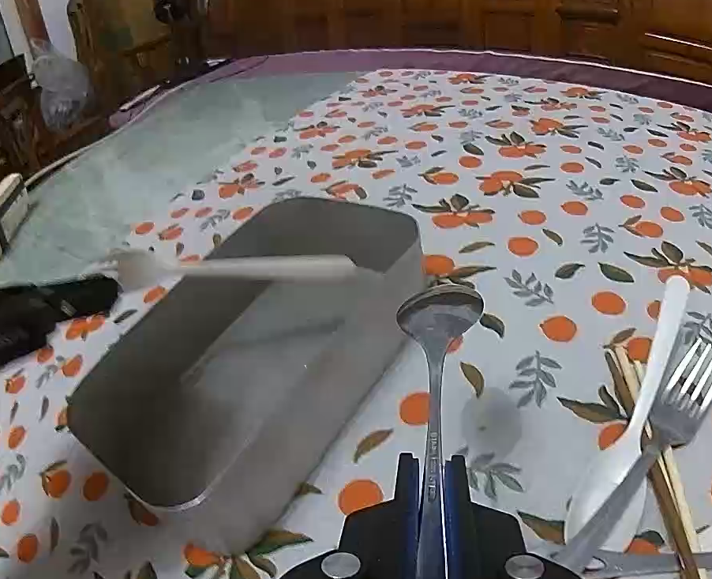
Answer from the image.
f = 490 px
<question>What's the camera depth reading for the spot at (144, 147), in cm?</question>
<answer>74.5</answer>
<question>What's the camera depth reading for the spot at (190, 141), in cm?</question>
<answer>68.5</answer>
<question>What's the camera depth reading for the spot at (482, 201), in cm?</question>
<answer>38.2</answer>
<question>What's the camera depth reading for the spot at (470, 267), in cm?</question>
<answer>32.0</answer>
<question>What's the camera depth reading for the spot at (211, 67), in cm?</question>
<answer>171.0</answer>
<question>What's the camera depth reading for the spot at (262, 512), in cm?</question>
<answer>20.0</answer>
<question>Between the spot at (262, 512) and the spot at (482, 201), how far is it, in cm?</question>
<answer>29.0</answer>
<question>Tell me the distance from the viewpoint to the spot at (80, 503). Use cm.</question>
<answer>23.9</answer>
